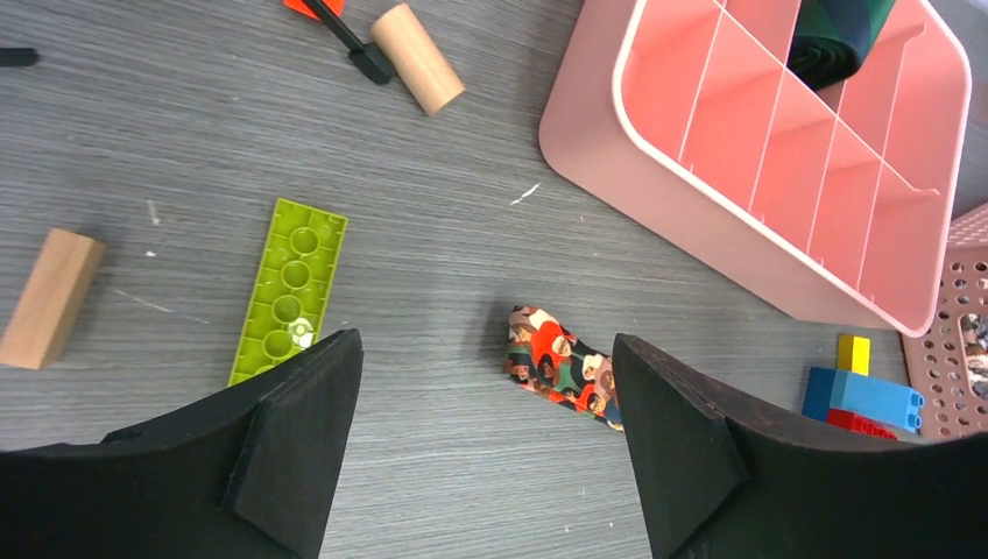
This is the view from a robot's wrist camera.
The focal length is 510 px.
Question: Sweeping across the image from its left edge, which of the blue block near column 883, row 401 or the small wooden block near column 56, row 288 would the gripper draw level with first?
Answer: the small wooden block

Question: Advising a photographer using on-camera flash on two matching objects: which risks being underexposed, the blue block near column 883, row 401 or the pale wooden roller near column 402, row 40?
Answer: the blue block

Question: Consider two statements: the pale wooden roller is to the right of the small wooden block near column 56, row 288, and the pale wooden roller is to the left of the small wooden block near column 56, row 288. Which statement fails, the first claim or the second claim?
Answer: the second claim

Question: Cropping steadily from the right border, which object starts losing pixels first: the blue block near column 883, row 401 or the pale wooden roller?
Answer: the blue block

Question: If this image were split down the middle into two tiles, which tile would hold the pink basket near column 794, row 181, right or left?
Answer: right

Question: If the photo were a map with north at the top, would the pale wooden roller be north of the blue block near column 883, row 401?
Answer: yes

